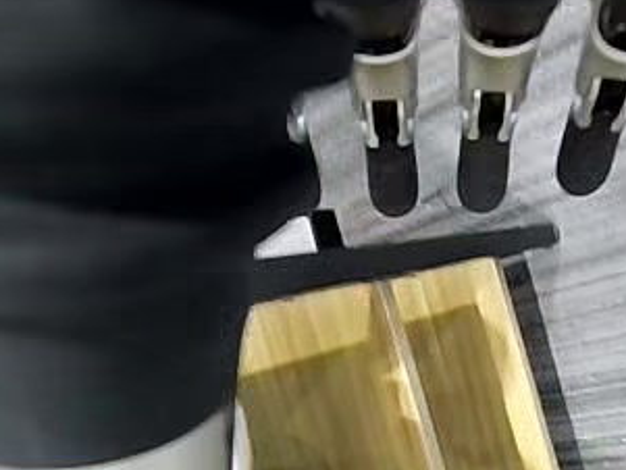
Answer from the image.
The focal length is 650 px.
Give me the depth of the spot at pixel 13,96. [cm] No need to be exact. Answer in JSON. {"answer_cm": 4}
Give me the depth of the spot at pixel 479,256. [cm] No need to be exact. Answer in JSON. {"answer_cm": 53}
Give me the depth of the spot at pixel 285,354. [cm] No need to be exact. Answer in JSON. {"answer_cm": 48}
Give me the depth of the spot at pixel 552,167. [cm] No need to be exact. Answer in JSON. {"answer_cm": 64}
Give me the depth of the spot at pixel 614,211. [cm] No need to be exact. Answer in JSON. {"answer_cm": 60}
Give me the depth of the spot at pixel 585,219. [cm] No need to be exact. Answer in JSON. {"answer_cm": 62}
